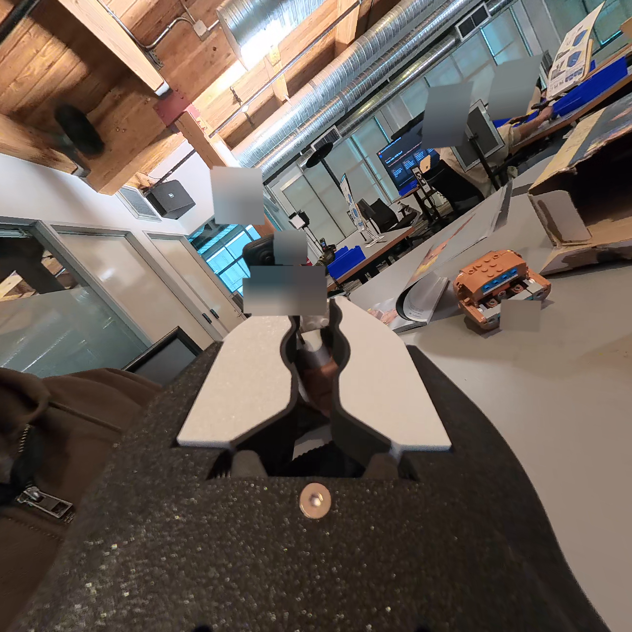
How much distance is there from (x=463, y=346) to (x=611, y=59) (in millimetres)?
5359

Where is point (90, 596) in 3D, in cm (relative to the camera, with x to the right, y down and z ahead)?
(-3.3, 4.1, 3.9)

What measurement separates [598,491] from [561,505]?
0.68 inches

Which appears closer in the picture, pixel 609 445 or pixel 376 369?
pixel 376 369

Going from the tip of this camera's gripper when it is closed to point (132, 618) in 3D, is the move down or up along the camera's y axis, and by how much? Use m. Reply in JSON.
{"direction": "down", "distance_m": 0.051}

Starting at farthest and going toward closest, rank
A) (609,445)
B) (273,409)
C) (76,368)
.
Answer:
(76,368)
(609,445)
(273,409)

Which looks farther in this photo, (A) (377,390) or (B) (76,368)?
(B) (76,368)

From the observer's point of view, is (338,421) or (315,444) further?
(315,444)

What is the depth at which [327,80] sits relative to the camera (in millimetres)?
4038

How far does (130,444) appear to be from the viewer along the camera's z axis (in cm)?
6.2

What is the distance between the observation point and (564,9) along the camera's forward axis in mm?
4480

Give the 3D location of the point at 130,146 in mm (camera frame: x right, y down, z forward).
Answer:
(-1952, -1779, 2785)

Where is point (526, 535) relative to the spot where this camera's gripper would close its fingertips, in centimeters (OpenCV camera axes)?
(4.0, 5.0, -9.5)

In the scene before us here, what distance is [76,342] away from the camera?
78.41 inches

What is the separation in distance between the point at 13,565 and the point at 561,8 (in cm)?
814.6

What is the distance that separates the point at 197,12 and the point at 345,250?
2616 millimetres

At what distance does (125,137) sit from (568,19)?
284.52 inches

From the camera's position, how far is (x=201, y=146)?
2.802m

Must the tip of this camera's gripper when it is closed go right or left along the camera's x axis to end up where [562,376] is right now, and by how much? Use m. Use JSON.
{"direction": "right", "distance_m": 0.167}

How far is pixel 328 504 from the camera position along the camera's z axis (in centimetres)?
5.1

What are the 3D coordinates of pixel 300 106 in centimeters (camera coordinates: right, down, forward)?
(-23.9, -327.5, 413.9)

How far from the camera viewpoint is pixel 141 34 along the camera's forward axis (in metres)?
2.444

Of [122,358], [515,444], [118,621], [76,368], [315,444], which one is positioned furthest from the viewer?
[122,358]

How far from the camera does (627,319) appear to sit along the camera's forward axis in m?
0.185

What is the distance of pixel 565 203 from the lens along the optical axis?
10.61 inches

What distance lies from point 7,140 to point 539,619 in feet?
11.482

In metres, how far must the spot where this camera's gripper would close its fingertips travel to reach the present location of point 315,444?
0.205
